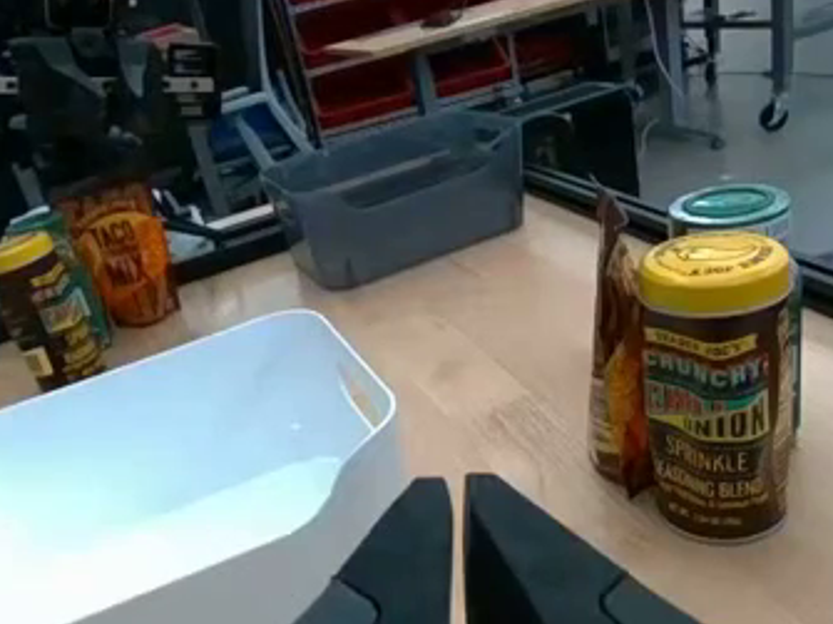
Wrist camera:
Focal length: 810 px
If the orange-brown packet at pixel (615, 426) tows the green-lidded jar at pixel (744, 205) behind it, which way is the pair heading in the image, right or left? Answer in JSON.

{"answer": "left"}

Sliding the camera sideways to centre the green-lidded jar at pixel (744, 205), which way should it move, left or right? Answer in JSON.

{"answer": "right"}

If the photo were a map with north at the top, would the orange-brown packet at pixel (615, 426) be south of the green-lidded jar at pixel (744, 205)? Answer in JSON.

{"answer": "yes"}

